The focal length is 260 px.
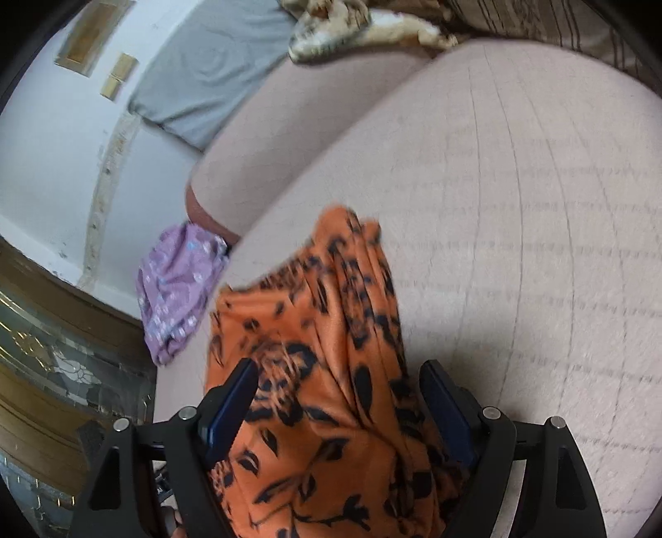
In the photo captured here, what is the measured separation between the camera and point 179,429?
6.2 centimetres

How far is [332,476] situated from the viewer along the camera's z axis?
10.6 cm

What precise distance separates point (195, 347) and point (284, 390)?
16.96 inches

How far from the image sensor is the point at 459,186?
0.603 ft

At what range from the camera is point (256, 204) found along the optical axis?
54.6 cm

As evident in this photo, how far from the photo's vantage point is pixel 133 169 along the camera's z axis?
62.8cm

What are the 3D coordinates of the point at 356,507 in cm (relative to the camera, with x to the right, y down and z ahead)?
(0.8, 9.0, 7.8)

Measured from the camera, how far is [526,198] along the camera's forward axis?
134 mm

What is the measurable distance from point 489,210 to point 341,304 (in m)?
0.129

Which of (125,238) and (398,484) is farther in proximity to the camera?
(125,238)

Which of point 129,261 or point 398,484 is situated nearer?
point 398,484

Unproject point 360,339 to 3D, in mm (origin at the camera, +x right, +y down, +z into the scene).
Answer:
(13, 27, 141)

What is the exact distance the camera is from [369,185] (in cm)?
27.8

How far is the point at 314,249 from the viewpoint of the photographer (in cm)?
21.3

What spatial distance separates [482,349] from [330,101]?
507 mm

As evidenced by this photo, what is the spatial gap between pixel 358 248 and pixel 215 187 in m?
0.504

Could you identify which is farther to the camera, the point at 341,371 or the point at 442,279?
the point at 442,279
